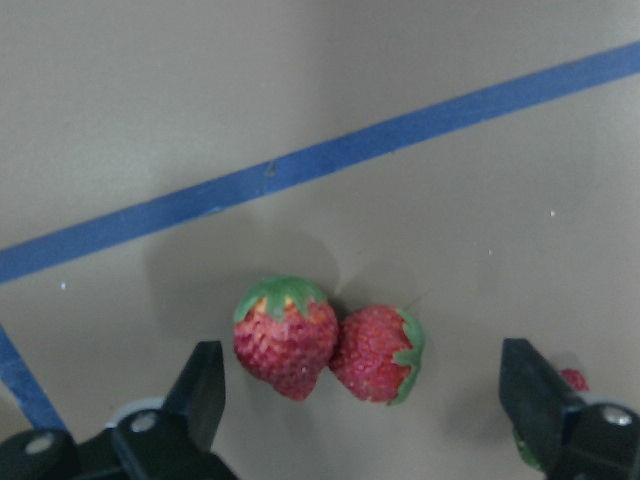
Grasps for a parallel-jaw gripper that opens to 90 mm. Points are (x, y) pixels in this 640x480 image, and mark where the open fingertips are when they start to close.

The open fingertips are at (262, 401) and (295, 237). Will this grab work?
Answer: Yes

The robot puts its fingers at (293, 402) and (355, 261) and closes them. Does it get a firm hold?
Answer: Yes

